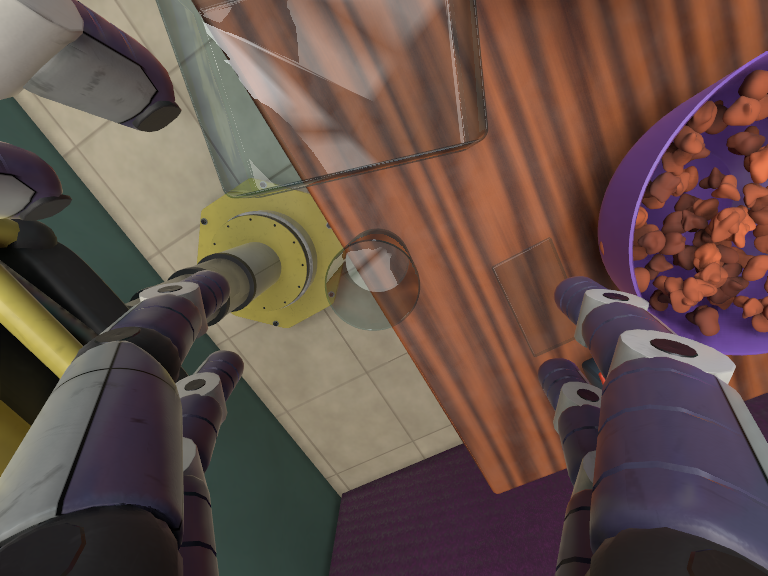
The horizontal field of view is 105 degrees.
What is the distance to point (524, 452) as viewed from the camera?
20.98 inches

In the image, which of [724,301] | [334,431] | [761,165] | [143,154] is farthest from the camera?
[334,431]

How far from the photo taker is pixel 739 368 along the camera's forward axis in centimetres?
47.3

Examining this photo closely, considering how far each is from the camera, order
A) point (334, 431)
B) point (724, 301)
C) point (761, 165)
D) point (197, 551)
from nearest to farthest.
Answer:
point (197, 551) < point (761, 165) < point (724, 301) < point (334, 431)

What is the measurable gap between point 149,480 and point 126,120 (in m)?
0.11

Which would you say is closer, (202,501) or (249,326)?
(202,501)

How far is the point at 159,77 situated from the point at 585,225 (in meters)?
0.47

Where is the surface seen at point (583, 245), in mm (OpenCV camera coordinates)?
(284, -60, 419)

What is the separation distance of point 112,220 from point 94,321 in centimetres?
111.5

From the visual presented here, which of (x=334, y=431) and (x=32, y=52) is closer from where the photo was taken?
(x=32, y=52)

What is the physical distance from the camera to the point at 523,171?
392 mm

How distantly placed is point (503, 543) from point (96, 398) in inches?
54.25

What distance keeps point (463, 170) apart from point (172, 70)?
119.2cm

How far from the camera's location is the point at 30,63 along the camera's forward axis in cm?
6.7

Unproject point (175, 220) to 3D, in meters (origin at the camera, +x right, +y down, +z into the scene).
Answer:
(-0.824, -0.267, 1.165)

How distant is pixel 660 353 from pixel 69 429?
15.8 centimetres

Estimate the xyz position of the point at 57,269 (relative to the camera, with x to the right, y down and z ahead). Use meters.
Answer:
(-0.392, -0.022, 0.354)

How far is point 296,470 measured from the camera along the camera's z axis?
1397mm

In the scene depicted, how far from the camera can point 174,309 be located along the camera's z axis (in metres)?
0.13

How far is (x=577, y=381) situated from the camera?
7.01 inches

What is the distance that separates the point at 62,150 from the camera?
3.596ft

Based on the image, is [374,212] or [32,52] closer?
[32,52]

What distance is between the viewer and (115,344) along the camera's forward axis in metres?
0.09
